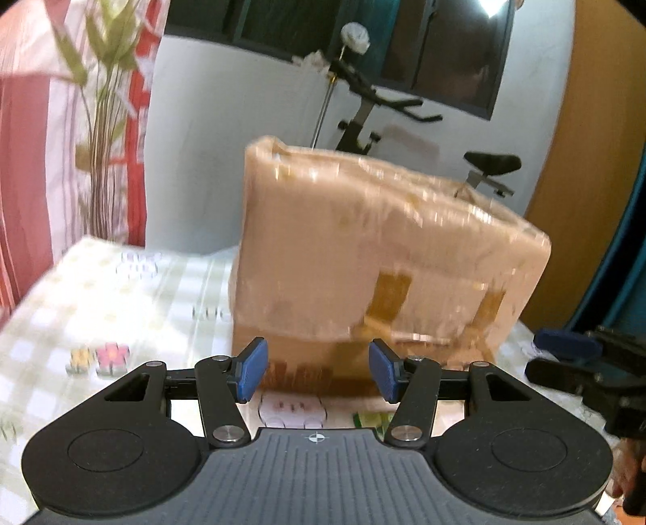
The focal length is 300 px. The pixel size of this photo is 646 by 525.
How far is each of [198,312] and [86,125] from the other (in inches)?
16.57

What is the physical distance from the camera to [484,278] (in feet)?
0.765

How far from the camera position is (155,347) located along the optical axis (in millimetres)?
300

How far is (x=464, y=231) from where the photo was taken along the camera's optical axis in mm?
204

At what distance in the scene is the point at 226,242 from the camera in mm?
1487

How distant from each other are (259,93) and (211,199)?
0.541 m

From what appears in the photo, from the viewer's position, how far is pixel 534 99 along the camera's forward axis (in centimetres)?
91.7

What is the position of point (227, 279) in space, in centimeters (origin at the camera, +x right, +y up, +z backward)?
(-13.7, -1.0, -44.9)

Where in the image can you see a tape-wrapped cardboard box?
[384, 259]

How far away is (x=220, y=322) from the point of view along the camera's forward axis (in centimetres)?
36.7

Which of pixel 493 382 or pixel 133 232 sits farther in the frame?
pixel 133 232

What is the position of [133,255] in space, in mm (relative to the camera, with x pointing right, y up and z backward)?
(-310, 31, -442)

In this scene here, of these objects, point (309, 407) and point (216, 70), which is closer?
point (309, 407)

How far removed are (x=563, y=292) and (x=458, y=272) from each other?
2.386ft

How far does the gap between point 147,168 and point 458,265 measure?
107.7 centimetres

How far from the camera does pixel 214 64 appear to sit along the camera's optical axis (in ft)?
3.022

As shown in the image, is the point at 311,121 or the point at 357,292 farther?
the point at 311,121

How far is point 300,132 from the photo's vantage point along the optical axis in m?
1.517
